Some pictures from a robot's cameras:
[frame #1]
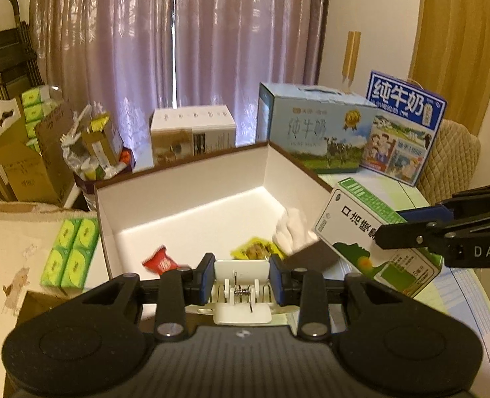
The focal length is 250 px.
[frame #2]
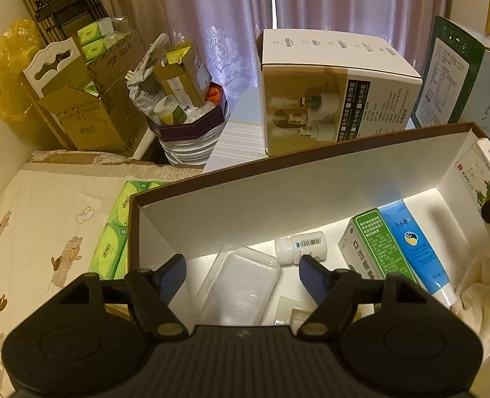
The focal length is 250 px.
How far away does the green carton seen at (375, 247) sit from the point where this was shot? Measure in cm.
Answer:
17.7 centimetres.
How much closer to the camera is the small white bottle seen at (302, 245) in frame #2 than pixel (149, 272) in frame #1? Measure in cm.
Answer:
14.3 centimetres.
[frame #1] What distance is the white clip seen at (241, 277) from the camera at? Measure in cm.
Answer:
14.0 centimetres.
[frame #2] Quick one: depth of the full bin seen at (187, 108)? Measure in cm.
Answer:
77.9 centimetres.
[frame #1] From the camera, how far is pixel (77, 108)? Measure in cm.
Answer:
130.0 centimetres.
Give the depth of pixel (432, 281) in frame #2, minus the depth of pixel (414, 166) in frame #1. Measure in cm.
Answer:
-40.2 centimetres.
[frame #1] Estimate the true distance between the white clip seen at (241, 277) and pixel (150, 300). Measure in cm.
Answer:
6.1 centimetres.
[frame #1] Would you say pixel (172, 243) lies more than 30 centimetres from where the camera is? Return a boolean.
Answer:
True
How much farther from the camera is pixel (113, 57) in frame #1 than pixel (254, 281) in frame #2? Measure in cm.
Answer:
91.8 centimetres.
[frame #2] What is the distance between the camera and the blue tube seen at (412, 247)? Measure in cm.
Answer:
21.7 centimetres.
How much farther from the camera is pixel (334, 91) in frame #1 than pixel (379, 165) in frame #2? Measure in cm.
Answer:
36.0 centimetres.
